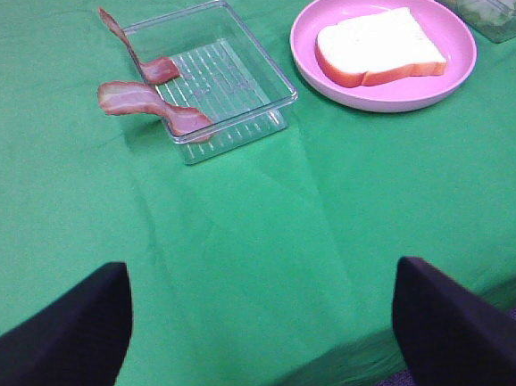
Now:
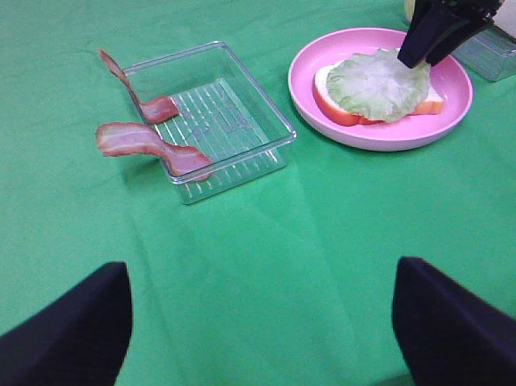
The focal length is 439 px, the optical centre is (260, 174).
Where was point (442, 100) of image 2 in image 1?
[445, 61]
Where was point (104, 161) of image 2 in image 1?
[105, 122]
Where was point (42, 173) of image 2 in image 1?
[44, 133]
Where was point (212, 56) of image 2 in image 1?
[212, 15]
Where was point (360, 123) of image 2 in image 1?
[362, 84]
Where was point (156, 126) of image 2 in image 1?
[157, 87]
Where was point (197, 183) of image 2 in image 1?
[199, 144]
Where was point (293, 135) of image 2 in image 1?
[294, 95]
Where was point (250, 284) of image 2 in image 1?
[251, 242]
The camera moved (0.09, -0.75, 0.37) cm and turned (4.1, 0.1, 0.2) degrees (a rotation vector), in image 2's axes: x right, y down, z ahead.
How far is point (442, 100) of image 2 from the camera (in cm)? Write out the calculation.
Same point in image 1: (445, 61)
Lens distortion: small
Without the rotation = (445, 61) rotated by (-4.1, -0.1, -0.2) degrees = (441, 93)
Parallax in y = 93 − 100 = -7 px, too small to triangulate
Estimated depth ≈ 50.6 cm
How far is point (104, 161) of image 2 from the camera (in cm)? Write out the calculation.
Same point in image 1: (105, 122)
Lens distortion: small
Without the rotation = (105, 122) rotated by (-4.1, -0.1, -0.2) degrees = (105, 154)
Parallax in y = 154 − 161 = -7 px, too small to triangulate
Estimated depth ≈ 48.1 cm
